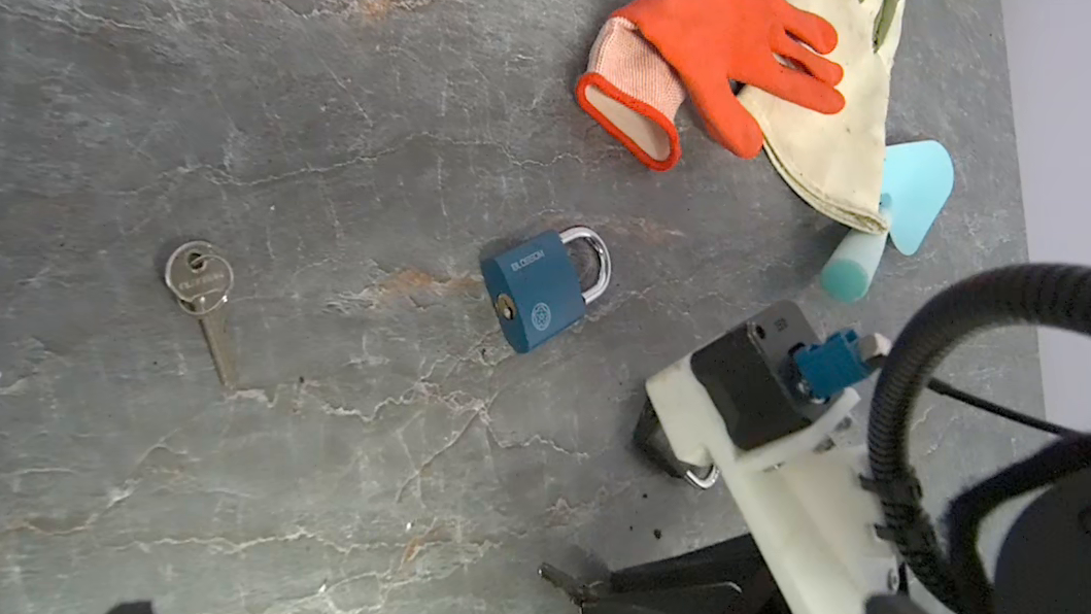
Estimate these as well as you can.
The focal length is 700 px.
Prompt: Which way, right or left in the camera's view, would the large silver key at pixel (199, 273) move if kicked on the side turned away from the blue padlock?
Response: right

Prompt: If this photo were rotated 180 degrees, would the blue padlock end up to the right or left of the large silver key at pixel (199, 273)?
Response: left

